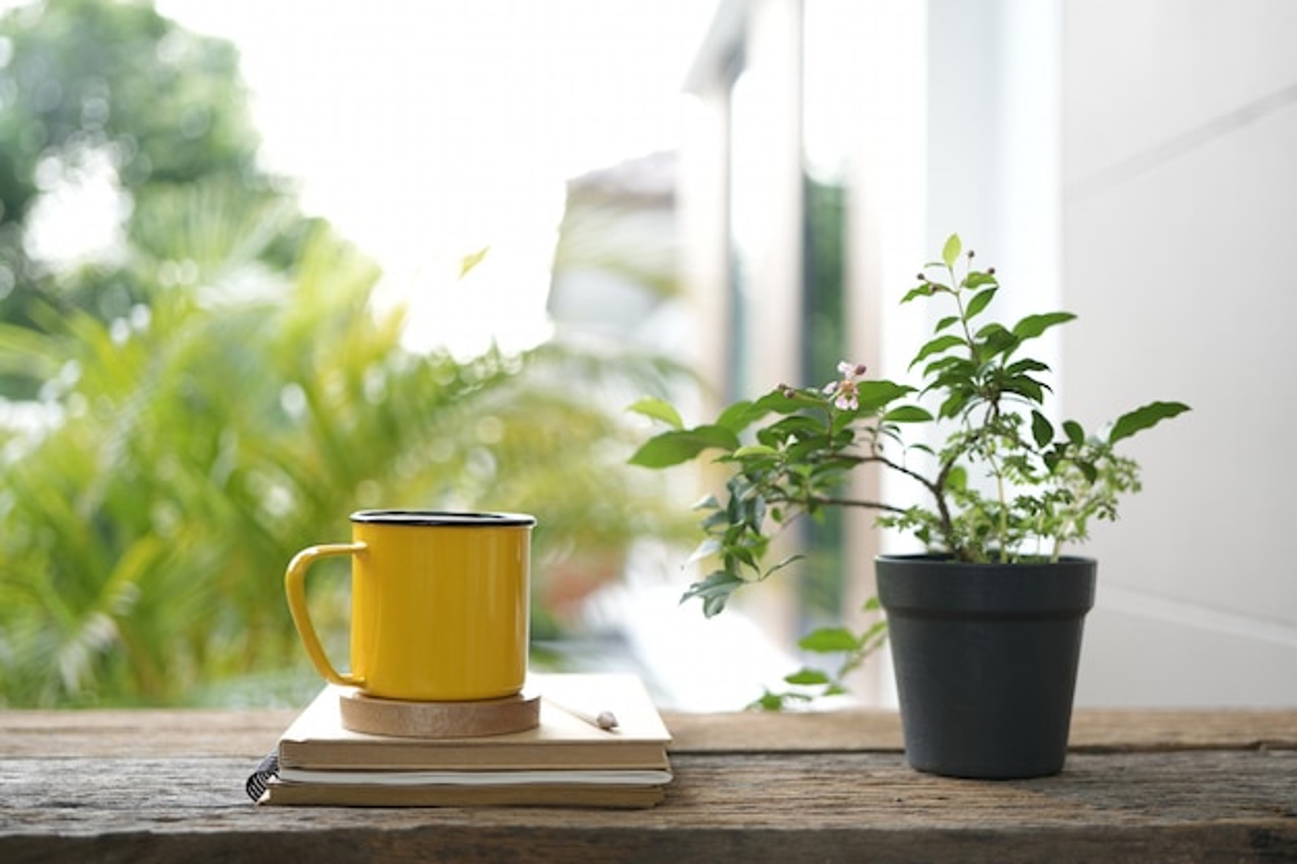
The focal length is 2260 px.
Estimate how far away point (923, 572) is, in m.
1.089
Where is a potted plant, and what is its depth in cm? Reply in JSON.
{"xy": [964, 523], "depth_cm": 113.4}
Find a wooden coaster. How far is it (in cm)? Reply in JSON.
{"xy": [440, 715], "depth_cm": 104.6}
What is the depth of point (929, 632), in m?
1.093
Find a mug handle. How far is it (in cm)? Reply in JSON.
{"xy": [305, 616], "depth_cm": 107.1}
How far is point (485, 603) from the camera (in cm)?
106.2
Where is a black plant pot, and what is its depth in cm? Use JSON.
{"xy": [985, 661], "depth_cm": 108.1}
